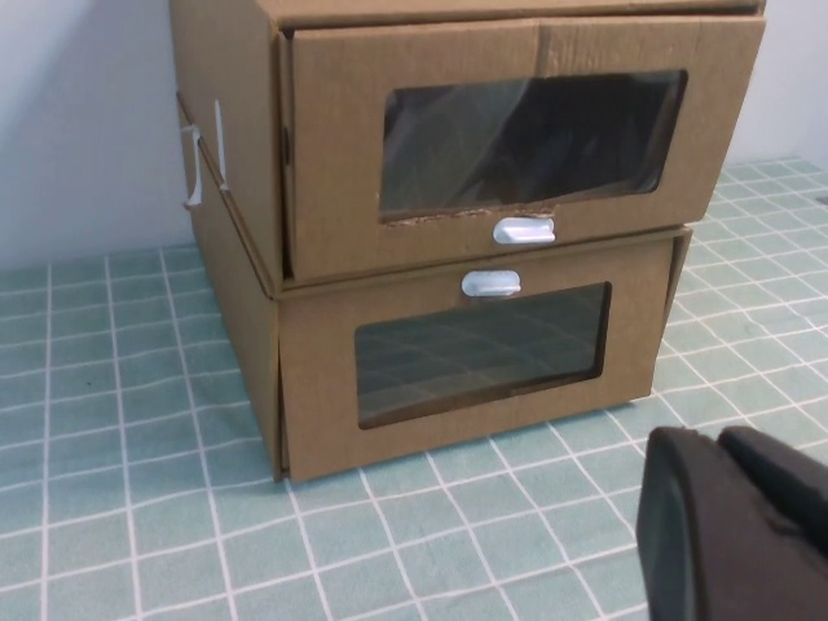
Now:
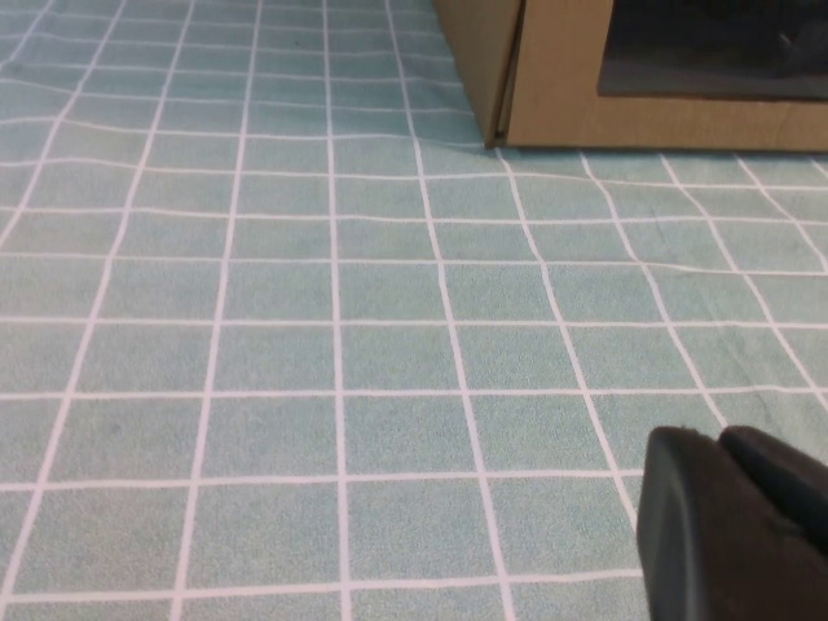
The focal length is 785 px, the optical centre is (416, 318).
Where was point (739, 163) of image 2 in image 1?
[491, 445]
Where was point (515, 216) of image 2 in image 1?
[307, 566]
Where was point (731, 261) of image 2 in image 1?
[490, 572]
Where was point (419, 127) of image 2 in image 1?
[213, 470]
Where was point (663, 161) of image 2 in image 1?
[428, 459]
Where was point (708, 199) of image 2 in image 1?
[468, 498]
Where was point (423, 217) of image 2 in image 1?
[224, 591]
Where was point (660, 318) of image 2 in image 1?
out of view
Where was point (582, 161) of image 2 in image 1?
[361, 476]
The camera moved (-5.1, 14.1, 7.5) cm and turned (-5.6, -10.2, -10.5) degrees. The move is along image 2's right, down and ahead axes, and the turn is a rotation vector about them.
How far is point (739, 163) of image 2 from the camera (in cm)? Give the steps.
Same point in image 1: (491, 445)
Lens distortion: small
With the camera's turn undone = (491, 445) rotated by (5.6, 10.2, 10.5) degrees = (615, 395)
Parallax in y = 395 - 163 = 232 px
Pixels from centre = 395 - 318 = 77 px
Depth = (focal length * move down - pixels from centre * move ahead) / parallax = (785 * 14.1 - 77 * 7.5) / 232 = (11068.5 - 577.5) / 232 = 10491 / 232 = 45.2 cm
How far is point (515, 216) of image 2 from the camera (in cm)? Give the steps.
Same point in image 1: (307, 566)
Lens distortion: small
With the camera's turn undone = (307, 566) rotated by (5.6, 10.2, 10.5) degrees = (413, 471)
Parallax in y = 471 - 216 = 255 px
Pixels from centre = 471 - 318 = 153 px
Depth = (focal length * move down - pixels from centre * move ahead) / parallax = (785 * 14.1 - 153 * 7.5) / 255 = (11068.5 - 1147.5) / 255 = 9921 / 255 = 38.9 cm
